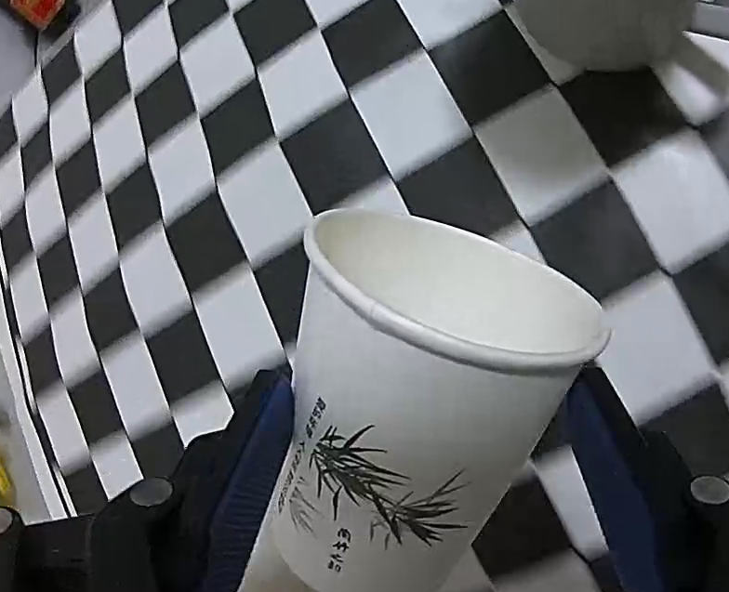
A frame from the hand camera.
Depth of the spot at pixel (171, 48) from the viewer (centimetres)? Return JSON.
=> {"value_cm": 28.9}
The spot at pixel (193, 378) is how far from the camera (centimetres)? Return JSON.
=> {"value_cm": 27.1}
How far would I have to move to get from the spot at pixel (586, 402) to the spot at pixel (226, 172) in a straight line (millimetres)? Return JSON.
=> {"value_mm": 214}
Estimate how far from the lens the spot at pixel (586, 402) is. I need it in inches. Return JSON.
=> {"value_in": 4.0}
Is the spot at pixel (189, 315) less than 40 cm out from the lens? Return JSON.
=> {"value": true}
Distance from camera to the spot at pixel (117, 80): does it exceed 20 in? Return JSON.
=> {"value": false}
